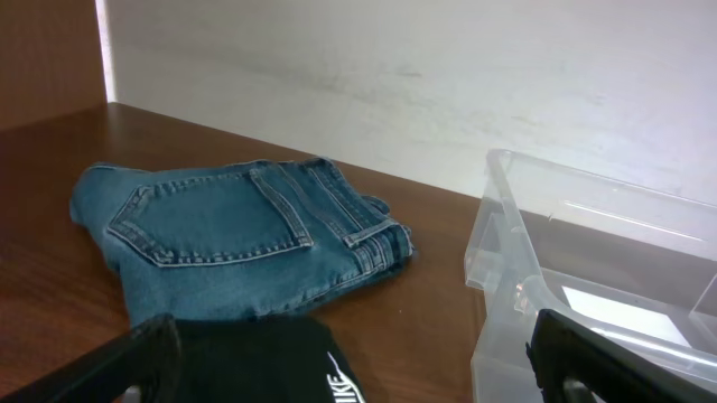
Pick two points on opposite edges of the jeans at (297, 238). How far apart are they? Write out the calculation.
Physical size ≈ 28.0 cm
Opposite edges: (97, 244), (409, 236)
Apparent size = √((409 − 97)² + (244 − 236)²) = 312 px
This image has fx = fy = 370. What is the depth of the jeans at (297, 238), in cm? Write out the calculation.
Depth = focal length × physical size / apparent size = 370 × 28.0 / 312 = 33.2 cm
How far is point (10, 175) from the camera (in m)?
0.426
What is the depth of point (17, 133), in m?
0.511
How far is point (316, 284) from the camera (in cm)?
30.6
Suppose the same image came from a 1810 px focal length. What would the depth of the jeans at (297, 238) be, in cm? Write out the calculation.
Depth = focal length × physical size / apparent size = 1810 × 28.0 / 312 = 162.4 cm
